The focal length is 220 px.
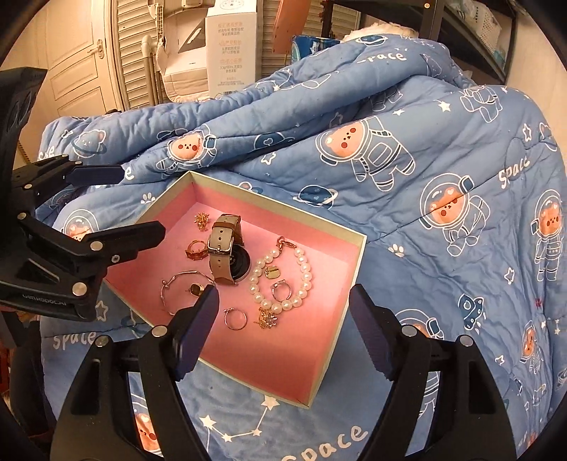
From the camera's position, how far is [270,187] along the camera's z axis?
0.924ft

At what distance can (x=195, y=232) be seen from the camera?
23.1 cm

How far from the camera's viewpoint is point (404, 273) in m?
0.22

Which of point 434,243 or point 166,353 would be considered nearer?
point 166,353

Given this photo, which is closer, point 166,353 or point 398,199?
point 166,353

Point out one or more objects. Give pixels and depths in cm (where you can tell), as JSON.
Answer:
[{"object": "wire bangle", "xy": [177, 289]}, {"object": "blue astronaut-print quilt", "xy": [407, 117], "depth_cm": 18.4}, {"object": "thin ring", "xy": [282, 289]}, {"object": "gold cluster earring", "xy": [202, 221], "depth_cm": 23.7}, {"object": "pearl bracelet", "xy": [301, 280]}, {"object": "hoop", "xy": [235, 318]}]

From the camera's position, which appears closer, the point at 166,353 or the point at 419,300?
the point at 166,353

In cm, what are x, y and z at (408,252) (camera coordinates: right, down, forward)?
(15.0, 2.9, 23.0)

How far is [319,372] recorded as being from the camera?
0.399 feet

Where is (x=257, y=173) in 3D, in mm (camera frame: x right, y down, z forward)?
(-35, -74, 284)

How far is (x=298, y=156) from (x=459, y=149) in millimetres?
196

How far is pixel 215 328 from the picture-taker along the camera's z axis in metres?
0.17

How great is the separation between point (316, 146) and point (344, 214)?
0.09 metres

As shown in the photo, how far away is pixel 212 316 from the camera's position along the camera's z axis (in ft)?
0.32

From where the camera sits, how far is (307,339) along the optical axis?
0.564ft

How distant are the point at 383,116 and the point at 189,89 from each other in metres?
1.06

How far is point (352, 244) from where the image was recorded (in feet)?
0.66

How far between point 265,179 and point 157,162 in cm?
14.9
